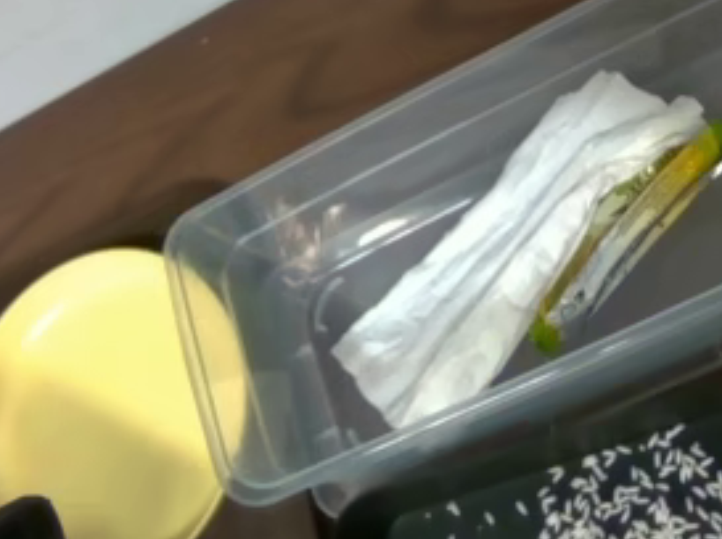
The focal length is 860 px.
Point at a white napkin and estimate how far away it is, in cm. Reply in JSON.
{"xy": [424, 347], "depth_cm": 41.0}
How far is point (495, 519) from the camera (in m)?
0.40
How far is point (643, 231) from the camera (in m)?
0.39
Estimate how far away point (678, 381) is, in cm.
38.8
